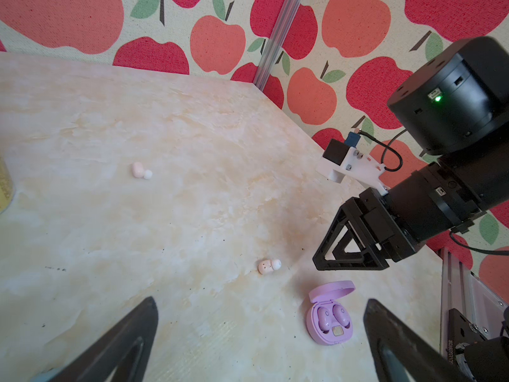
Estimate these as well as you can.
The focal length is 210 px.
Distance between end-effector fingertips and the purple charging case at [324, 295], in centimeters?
18.3 cm
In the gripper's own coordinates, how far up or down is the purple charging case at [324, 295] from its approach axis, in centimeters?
12.9 cm down
